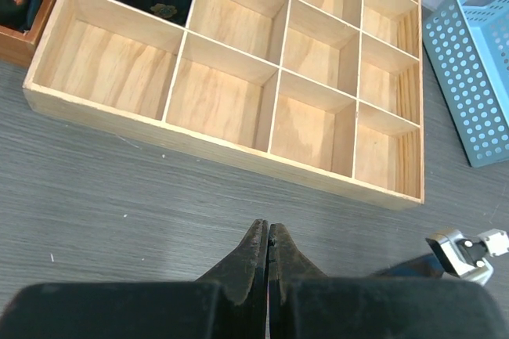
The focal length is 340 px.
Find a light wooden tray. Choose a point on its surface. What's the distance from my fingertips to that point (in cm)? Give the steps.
Where the fingertips would meet: at (266, 230), depth ≈ 14.9 cm
Light wooden tray: at (276, 90), depth ≈ 37.5 cm
Forward = object depth - fingertip depth = 37.5 - 14.9 = 22.6 cm
Right of the fingertips ≈ 0.7 cm
Down from the fingertips ≈ -12.8 cm
Total distance = √(forward² + right² + down²) = √(22.6² + 0.7² + (-12.8)²) = 26.0 cm
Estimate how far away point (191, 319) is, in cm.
3.2
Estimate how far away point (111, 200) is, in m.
0.324
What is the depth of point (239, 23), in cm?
43.0
